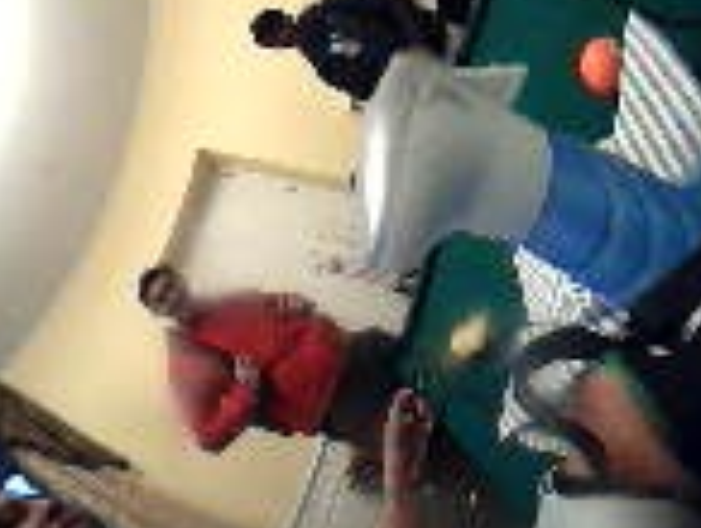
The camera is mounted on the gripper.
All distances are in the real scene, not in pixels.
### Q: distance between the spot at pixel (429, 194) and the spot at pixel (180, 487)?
288.3 centimetres

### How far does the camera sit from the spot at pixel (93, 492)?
186.6 centimetres

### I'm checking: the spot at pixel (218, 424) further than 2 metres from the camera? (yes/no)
No

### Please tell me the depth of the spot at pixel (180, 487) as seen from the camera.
220.9 centimetres

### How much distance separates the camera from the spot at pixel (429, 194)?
9.5 centimetres

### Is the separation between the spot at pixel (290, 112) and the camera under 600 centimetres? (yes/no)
Yes

